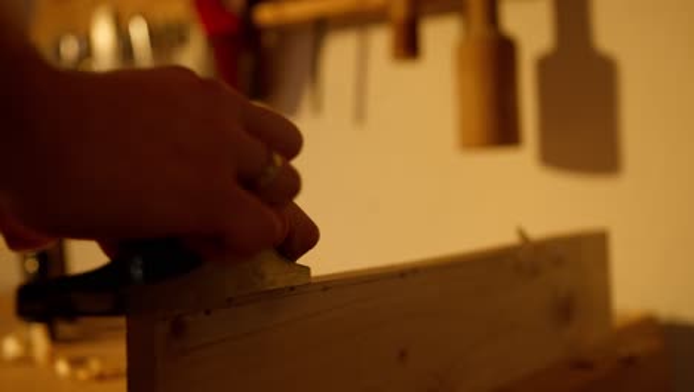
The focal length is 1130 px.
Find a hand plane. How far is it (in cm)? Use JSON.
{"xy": [153, 284], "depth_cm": 60.2}
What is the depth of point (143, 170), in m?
0.547
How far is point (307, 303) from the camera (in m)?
0.676
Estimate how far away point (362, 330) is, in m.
0.720
